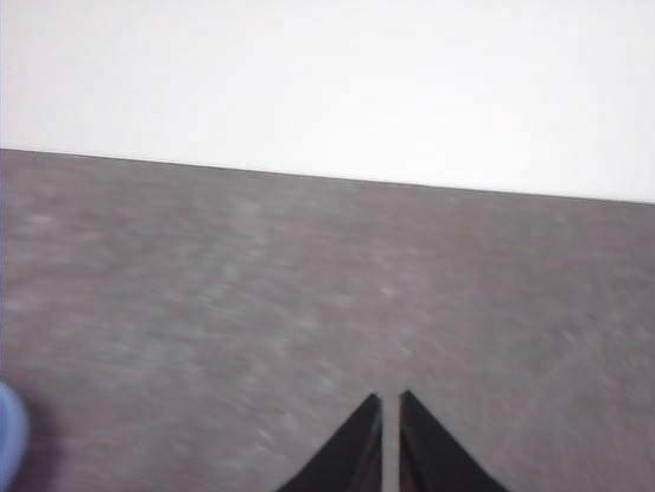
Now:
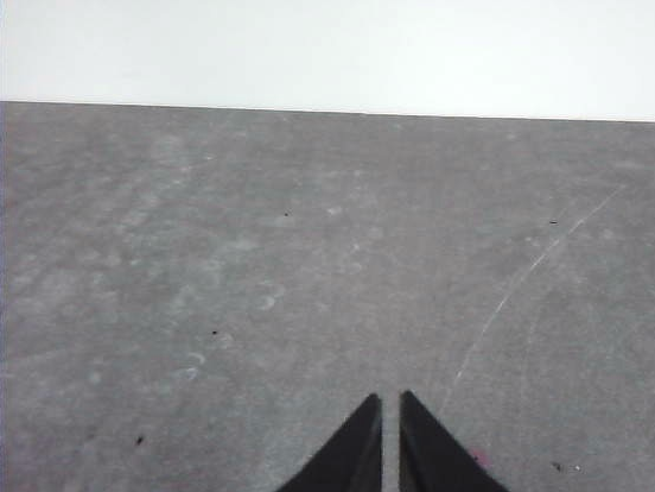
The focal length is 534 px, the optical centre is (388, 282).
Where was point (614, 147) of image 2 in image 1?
out of view
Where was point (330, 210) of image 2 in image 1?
[386, 291]
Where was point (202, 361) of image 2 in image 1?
[268, 439]
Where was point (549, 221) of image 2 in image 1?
[587, 315]
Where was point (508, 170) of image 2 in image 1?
[552, 256]
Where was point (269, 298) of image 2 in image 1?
[329, 381]
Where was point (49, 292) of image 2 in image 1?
[147, 361]
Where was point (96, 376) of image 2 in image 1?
[185, 446]
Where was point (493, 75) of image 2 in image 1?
[545, 157]
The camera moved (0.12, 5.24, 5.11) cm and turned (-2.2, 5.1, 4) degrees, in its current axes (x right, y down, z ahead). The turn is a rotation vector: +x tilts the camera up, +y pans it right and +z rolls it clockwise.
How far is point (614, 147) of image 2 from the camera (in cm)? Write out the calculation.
Match in image 1: out of view, so can't triangulate
Depth by eye ~ 61.3 cm
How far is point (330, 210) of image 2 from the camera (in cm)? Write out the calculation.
Match in image 1: (386, 291)
Lens distortion: small
With the camera's turn undone = (386, 291) rotated by (2.2, -5.1, -4) degrees = (338, 272)
Parallax in y = 272 - 210 = 62 px
Pixels from centre = 272 - 282 = -10 px
Depth = (focal length * move down - pixels from centre * move ahead) / parallax = (534 * 5.24 - (-10) * 5.11) / 62 = (2798.16 - (-51.1)) / 62 = 2849.26 / 62 = 46.0 cm
